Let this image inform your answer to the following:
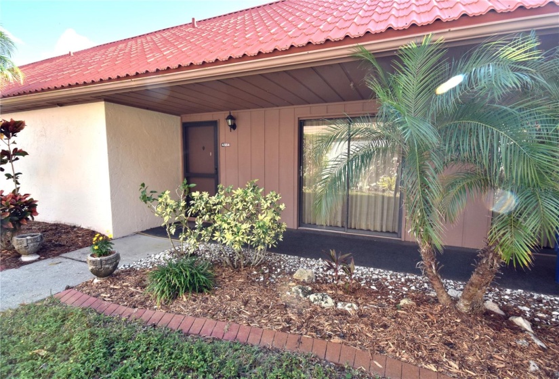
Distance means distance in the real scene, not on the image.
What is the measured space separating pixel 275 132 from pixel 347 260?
9.43 ft

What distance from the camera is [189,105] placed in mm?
5125

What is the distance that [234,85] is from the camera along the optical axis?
3.81 m

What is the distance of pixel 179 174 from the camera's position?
6270 mm

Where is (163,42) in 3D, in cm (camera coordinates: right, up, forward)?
(-222, 282, 507)

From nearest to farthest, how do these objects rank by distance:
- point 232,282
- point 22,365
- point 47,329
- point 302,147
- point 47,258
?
1. point 22,365
2. point 47,329
3. point 232,282
4. point 47,258
5. point 302,147

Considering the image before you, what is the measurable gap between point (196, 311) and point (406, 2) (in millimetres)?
4072

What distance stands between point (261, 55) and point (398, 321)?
286 centimetres

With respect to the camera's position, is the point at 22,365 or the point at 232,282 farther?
the point at 232,282

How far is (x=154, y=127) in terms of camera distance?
5590mm

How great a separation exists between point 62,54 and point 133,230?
22.2 feet

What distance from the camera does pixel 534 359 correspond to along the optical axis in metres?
1.75

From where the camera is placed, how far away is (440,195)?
199cm

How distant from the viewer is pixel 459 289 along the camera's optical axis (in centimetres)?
287

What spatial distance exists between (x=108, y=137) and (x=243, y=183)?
2.62 m

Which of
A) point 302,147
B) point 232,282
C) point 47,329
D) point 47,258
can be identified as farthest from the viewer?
point 302,147

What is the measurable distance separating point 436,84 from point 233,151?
431 centimetres

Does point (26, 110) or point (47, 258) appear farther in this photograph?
point (26, 110)

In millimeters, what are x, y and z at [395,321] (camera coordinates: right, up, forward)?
(941, -1070, 2152)

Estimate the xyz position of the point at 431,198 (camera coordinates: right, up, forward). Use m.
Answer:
(1.09, -0.07, 1.89)

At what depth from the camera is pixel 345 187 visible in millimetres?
2268

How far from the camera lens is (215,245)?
13.8ft

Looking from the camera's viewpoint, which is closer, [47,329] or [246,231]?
[47,329]
